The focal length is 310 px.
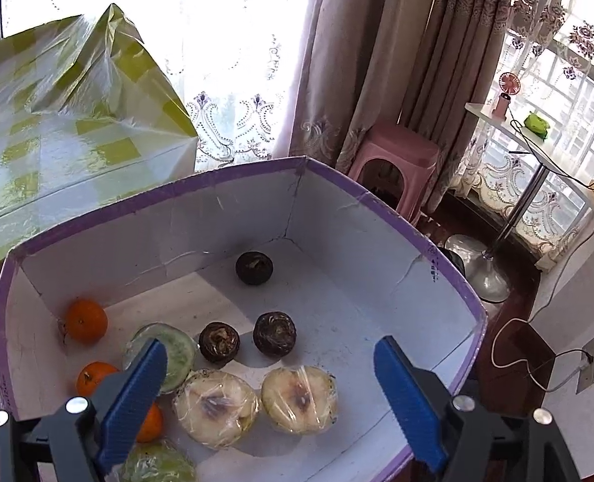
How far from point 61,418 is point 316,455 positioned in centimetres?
21.8

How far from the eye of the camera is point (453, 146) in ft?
4.200

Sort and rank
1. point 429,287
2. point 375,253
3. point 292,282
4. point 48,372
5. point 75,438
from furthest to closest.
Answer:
1. point 292,282
2. point 375,253
3. point 429,287
4. point 48,372
5. point 75,438

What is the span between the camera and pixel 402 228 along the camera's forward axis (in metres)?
0.271

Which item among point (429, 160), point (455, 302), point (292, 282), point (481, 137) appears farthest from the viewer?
point (481, 137)

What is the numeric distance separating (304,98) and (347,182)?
2.795ft

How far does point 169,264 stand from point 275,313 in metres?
0.119

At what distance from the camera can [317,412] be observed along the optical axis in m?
0.211

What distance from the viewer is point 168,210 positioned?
252mm

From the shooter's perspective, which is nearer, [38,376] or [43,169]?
[38,376]

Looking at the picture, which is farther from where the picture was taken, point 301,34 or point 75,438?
point 301,34

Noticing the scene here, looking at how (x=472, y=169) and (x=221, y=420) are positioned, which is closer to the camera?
(x=221, y=420)

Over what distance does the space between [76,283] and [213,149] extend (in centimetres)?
98.4

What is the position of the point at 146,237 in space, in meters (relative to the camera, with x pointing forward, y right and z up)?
(0.251, -0.134, 0.005)

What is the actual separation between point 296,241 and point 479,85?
1254 millimetres

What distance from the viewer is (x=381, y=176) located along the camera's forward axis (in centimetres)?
156.7

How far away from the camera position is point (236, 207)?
12.02 inches

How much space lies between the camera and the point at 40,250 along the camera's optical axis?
17.5 centimetres

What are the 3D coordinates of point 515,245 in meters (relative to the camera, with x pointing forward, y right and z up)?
(1.411, 1.234, -0.002)

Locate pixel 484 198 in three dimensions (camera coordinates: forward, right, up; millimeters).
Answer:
(1533, 1086, 258)

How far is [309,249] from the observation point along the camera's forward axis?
0.365 meters

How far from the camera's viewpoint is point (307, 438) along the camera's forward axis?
21.8 centimetres

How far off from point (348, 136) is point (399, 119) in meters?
0.531
